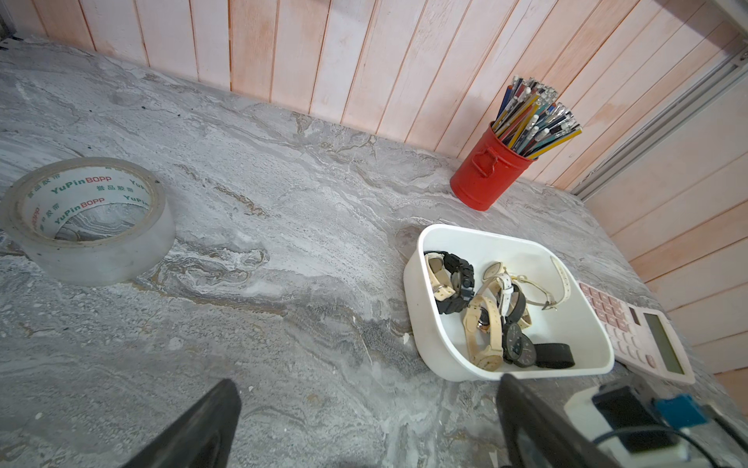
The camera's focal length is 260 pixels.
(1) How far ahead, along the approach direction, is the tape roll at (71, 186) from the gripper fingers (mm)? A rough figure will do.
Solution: 158 mm
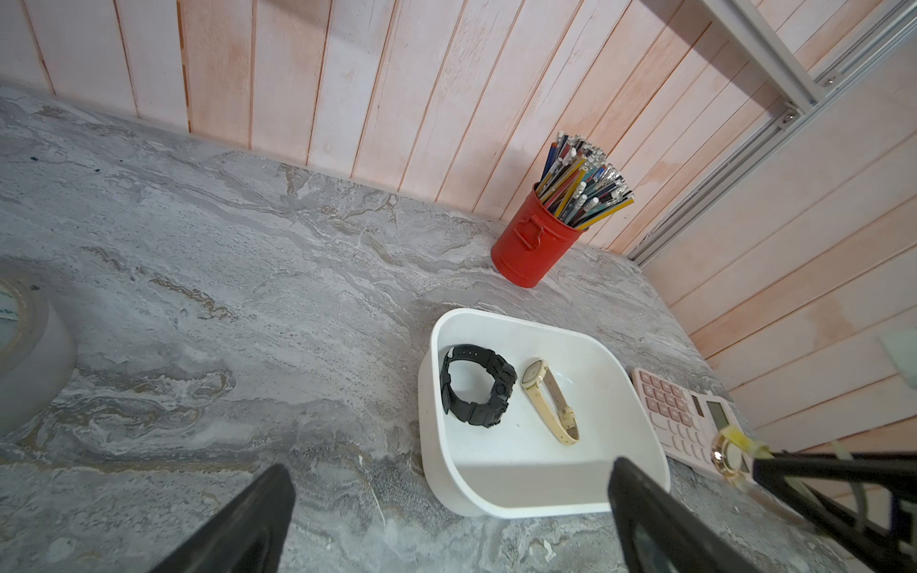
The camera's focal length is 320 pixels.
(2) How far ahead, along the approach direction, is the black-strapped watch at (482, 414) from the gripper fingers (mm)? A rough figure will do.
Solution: 151 mm
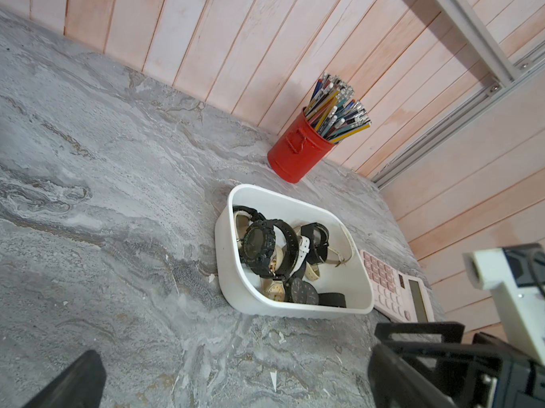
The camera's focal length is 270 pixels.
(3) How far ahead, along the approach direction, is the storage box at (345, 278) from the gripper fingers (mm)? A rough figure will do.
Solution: 272 mm
